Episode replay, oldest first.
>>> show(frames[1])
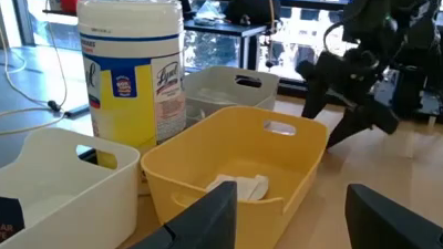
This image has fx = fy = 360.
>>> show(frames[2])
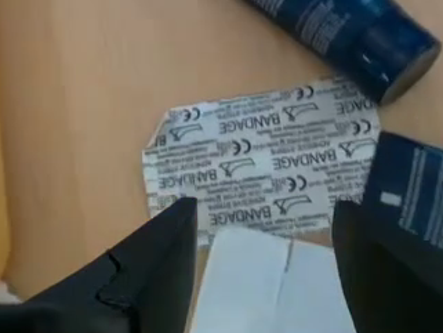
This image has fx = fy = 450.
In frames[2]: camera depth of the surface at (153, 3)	18.4 centimetres
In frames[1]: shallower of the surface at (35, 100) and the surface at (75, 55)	the surface at (35, 100)
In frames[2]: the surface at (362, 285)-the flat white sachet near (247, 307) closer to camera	the surface at (362, 285)
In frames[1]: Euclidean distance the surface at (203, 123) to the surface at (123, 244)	15.8 centimetres
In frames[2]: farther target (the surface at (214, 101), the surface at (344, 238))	the surface at (214, 101)
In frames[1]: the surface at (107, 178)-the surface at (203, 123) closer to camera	the surface at (107, 178)
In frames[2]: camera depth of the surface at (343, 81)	16.6 centimetres
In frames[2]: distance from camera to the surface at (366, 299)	8.8 centimetres
